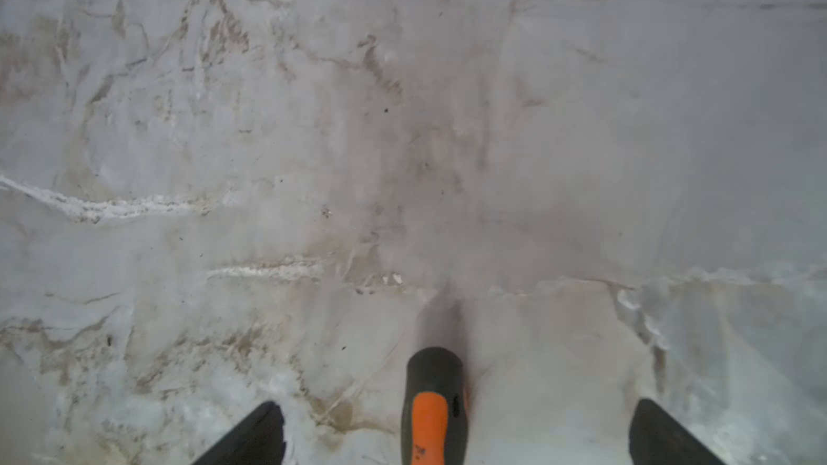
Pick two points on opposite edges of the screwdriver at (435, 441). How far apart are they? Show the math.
Physical size ≈ 2.4 cm
Opposite edges: (401, 441), (467, 441)
Size in pixels = 467 - 401 = 66 px
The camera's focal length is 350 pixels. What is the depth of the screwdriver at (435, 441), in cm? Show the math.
Distance = focal length × physical size / size in pixels = 350 × 2.4 / 66 = 12.7 cm
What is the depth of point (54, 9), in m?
0.232
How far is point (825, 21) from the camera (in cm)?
12.5
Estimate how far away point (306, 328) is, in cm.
16.8
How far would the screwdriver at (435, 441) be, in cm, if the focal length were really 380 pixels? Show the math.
Distance = focal length × physical size / size in pixels = 380 × 2.4 / 66 = 13.8 cm
